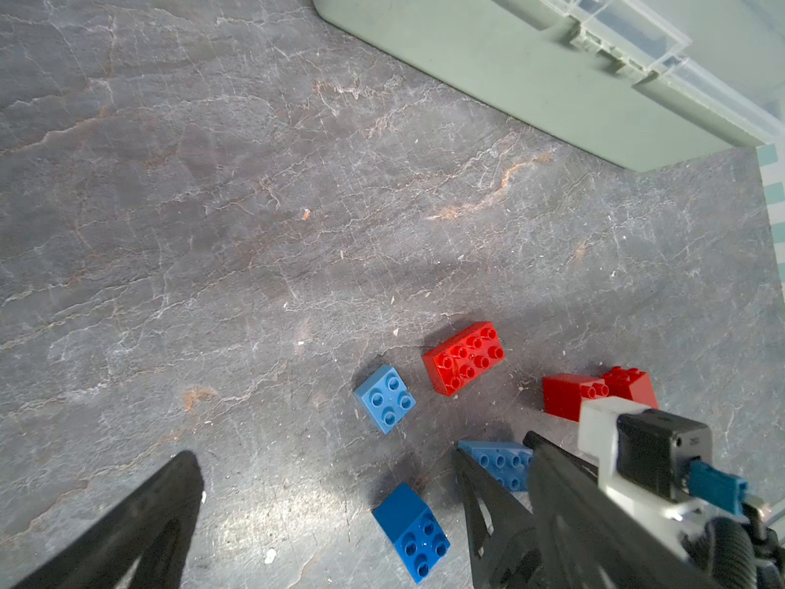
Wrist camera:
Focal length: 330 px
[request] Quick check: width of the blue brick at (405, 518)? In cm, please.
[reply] around 3.2 centimetres
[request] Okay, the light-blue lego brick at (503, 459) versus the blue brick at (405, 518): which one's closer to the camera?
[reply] the blue brick
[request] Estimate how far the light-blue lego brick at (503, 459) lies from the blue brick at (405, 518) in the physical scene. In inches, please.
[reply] around 3.7 inches
